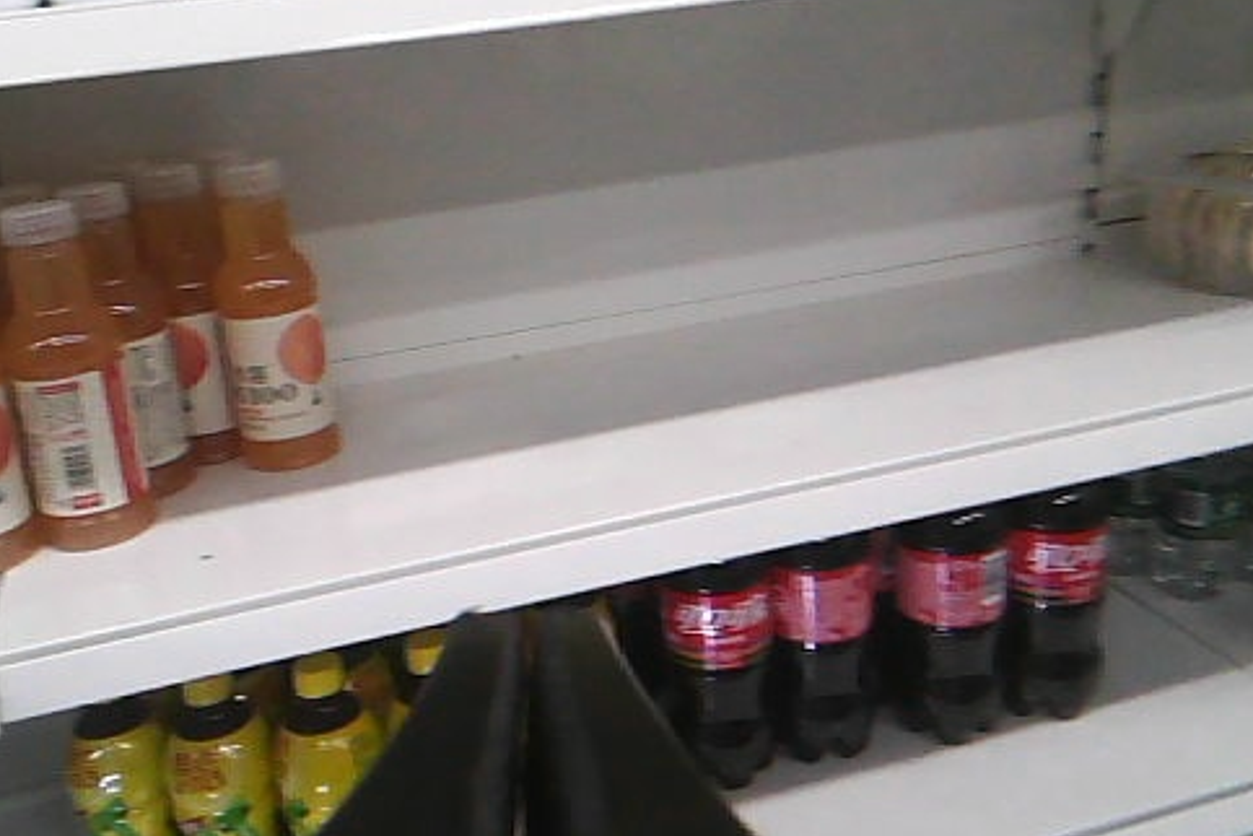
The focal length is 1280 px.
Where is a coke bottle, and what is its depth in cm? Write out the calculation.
Pixel: (1057, 528)
Edge pixels: (1010, 597), (1101, 602)
Apparent span = sqrt((1101 - 1010)^2 + (602 - 597)^2) = 91 px
Physical span ≈ 6.6 cm
Distance from the camera = focal length * physical span / apparent span = 1280 * 6.6 / 91 = 92.8 cm
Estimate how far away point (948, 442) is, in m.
0.77
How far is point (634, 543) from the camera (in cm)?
70.5
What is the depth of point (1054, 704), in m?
0.98
